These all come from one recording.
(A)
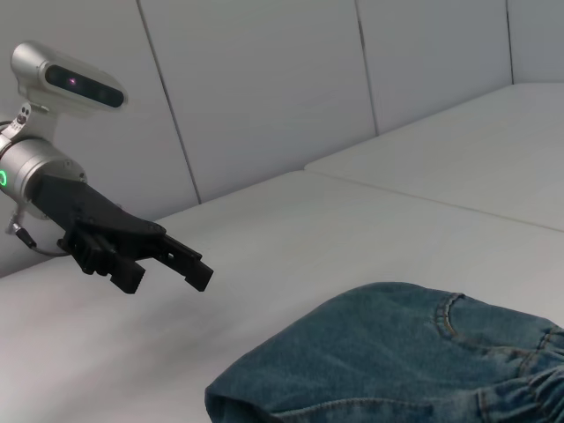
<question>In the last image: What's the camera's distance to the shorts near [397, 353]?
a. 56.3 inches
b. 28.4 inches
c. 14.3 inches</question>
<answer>c. 14.3 inches</answer>
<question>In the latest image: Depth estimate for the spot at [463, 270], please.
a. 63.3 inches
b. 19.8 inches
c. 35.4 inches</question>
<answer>b. 19.8 inches</answer>
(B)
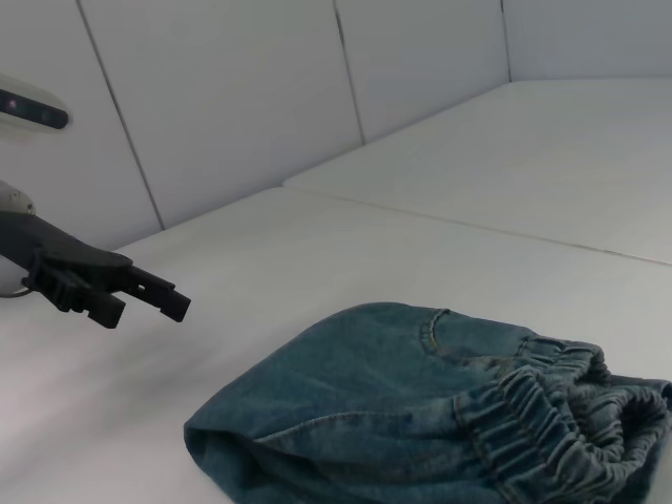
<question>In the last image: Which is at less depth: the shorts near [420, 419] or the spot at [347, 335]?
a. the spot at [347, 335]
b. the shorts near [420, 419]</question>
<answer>b. the shorts near [420, 419]</answer>
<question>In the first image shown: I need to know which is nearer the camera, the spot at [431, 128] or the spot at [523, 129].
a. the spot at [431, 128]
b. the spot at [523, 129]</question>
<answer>b. the spot at [523, 129]</answer>
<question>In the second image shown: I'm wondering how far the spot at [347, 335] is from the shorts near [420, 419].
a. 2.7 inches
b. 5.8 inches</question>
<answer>b. 5.8 inches</answer>
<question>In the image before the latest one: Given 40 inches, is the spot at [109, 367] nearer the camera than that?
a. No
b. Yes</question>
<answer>b. Yes</answer>
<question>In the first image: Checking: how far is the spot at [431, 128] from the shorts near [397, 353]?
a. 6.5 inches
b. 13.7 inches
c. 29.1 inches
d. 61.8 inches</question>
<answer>c. 29.1 inches</answer>
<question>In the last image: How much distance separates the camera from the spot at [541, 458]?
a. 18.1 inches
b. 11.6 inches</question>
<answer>b. 11.6 inches</answer>
